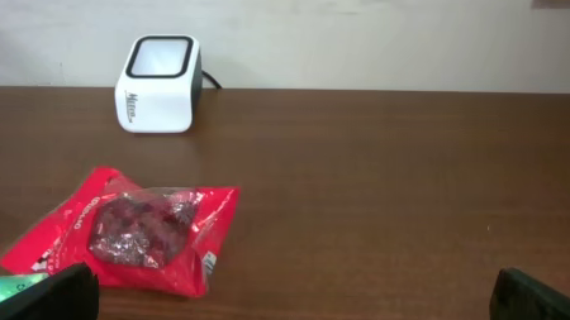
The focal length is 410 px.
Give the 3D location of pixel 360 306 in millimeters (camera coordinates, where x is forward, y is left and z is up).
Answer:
(293, -53, -103)

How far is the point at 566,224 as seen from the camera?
0.364 metres

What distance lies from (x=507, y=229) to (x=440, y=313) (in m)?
0.121

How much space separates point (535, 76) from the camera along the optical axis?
59.6 cm

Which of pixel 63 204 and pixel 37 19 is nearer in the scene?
pixel 63 204

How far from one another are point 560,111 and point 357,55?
0.292 meters

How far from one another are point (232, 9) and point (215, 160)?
0.233m

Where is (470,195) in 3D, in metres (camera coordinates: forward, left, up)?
(0.400, -0.182, -0.034)

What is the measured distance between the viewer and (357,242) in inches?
13.64

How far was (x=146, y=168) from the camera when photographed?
0.440 m

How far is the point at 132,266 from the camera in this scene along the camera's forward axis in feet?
0.935

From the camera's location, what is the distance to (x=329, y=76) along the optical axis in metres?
0.609

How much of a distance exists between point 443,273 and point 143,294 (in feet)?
0.735

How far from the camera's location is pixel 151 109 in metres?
0.485

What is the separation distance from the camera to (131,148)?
1.561ft

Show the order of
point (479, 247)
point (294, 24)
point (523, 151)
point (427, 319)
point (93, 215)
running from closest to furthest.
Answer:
point (427, 319) < point (93, 215) < point (479, 247) < point (523, 151) < point (294, 24)

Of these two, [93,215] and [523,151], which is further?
[523,151]

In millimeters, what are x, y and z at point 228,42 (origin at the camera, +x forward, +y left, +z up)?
(586, 81, 170)

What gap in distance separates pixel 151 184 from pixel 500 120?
44.3 centimetres

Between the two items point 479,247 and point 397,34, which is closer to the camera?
point 479,247

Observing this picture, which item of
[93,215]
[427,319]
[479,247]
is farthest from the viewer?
[479,247]

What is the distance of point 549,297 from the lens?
0.076 m

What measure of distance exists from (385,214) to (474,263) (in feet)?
0.274
